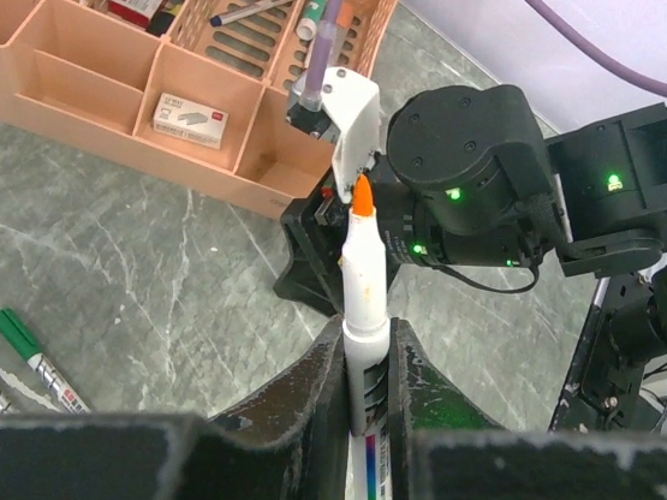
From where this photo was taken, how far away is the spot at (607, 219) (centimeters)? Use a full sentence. The spot at (607, 219) lies at roughly 26.2 cm from the camera.
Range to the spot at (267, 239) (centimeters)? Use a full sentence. The distance from the camera to the spot at (267, 239) comes out to 47.1 cm.
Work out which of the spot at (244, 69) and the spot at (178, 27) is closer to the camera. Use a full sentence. Of the spot at (244, 69) and the spot at (178, 27), the one in front from the camera's view is the spot at (178, 27).
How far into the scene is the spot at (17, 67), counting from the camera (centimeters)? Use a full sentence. Seen from the camera, the spot at (17, 67) lies at a depth of 39.3 cm.
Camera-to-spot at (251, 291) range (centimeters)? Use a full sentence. The spot at (251, 291) lies at roughly 44.5 cm from the camera.
